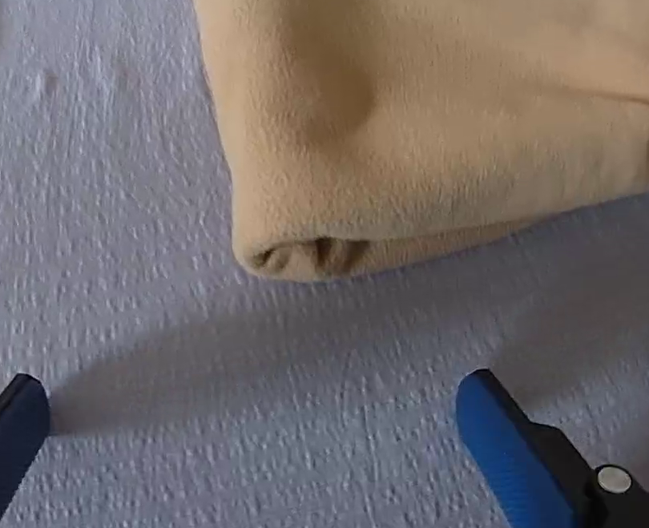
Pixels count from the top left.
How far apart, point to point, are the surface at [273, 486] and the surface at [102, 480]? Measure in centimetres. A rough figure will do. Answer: About 4 centimetres.
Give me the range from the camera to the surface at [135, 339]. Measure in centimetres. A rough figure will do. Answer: About 12 centimetres.
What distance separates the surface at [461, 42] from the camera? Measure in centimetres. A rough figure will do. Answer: About 13 centimetres.
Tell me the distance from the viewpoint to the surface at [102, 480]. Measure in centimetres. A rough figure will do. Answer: About 10 centimetres.
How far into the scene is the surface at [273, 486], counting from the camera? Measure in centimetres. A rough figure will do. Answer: About 11 centimetres.
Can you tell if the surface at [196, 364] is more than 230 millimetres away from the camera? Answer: No.
